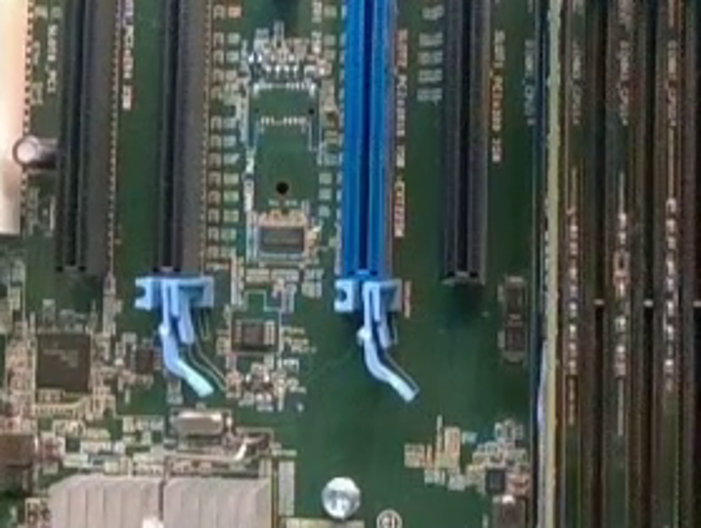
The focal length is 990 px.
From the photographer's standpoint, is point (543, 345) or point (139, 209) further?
point (139, 209)

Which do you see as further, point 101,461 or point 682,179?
point 101,461

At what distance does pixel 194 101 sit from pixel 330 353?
2.40 inches

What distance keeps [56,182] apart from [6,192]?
1.0cm

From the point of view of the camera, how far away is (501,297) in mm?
208

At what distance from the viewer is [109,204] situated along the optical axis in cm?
22.3

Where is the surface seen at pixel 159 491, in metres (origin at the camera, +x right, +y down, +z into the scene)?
(-0.039, 0.047, 0.214)

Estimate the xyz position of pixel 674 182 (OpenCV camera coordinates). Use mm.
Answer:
(68, -17, 200)

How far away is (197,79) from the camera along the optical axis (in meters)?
0.218

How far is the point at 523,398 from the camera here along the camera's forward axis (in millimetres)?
207

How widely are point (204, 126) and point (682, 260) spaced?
10.6 cm

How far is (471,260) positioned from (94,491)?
91mm

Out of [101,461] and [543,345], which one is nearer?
[543,345]

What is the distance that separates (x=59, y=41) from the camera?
228 millimetres

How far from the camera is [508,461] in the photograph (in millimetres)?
207

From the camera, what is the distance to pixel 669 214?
20.0 centimetres

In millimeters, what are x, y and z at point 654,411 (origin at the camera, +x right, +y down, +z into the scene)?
(63, 31, 199)

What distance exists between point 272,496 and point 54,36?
0.365ft

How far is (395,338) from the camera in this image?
212mm

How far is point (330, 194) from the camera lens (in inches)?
8.49

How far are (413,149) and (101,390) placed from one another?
8.5 centimetres
